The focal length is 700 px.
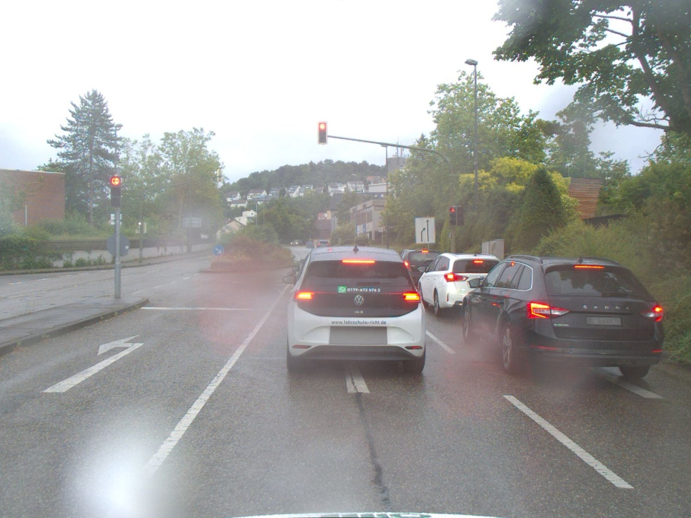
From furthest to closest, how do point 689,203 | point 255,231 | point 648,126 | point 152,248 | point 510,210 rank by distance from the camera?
point 152,248 → point 255,231 → point 510,210 → point 648,126 → point 689,203

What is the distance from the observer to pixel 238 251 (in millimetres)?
39646

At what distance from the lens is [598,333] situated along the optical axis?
26.4 feet

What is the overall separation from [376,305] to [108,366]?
361cm

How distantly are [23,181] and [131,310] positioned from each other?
7034 centimetres

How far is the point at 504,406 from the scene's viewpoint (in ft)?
23.6

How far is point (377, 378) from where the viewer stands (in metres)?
8.33

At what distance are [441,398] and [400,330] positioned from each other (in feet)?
2.93

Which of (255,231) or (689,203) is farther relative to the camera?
(255,231)

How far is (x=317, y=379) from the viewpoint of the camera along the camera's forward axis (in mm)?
8200

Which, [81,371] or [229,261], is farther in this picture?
[229,261]

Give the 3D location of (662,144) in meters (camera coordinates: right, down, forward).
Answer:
(7.74, -2.66, 17.09)

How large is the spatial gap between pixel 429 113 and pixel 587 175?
27.1 m

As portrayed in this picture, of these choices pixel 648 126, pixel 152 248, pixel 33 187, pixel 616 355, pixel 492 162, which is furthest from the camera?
pixel 33 187

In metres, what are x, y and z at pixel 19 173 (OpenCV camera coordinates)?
(-36.76, -9.14, 78.23)

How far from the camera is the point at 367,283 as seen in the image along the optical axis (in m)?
8.36

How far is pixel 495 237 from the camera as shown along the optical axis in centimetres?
3174

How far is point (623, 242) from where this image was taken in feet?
75.8

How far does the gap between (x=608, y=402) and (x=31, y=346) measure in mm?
8204

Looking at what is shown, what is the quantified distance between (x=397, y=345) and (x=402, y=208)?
5265 cm

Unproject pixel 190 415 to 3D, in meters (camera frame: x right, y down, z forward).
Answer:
(-1.43, 1.37, 6.42)

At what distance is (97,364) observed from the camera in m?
9.14

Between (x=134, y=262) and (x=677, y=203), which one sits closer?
(x=677, y=203)
